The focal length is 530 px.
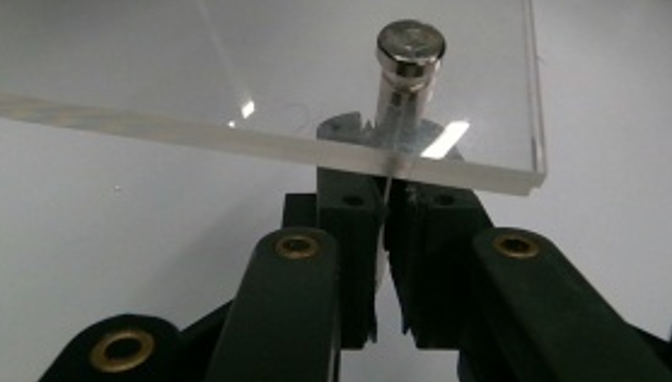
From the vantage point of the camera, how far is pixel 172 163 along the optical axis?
5.14 inches

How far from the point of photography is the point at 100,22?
148mm

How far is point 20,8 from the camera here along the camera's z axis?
144mm

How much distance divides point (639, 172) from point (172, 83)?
0.480ft

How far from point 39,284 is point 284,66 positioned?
86 millimetres

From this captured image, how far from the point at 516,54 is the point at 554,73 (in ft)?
0.051

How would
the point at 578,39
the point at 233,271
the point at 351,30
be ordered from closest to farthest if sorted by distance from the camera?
the point at 233,271 → the point at 351,30 → the point at 578,39

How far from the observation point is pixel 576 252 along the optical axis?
0.475 ft

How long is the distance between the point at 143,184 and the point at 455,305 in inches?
3.15

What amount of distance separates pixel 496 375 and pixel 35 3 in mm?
152

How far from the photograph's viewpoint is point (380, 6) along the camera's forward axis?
18.0cm

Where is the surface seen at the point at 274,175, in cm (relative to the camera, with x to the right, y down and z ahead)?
(-1.5, -0.4, 13.2)

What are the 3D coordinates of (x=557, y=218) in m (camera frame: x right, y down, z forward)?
(0.063, 0.008, 0.149)

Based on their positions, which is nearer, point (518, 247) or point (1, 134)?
point (518, 247)

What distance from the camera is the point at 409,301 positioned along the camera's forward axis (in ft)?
0.275

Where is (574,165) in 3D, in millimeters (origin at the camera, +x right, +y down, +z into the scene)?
(74, -8, 162)

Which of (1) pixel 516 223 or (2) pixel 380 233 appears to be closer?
(2) pixel 380 233

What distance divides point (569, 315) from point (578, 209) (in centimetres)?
10.3

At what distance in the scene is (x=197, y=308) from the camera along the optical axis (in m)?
0.114

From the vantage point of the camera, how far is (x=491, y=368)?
73mm

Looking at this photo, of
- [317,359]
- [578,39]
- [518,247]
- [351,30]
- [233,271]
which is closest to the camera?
[317,359]

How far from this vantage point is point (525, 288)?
66mm
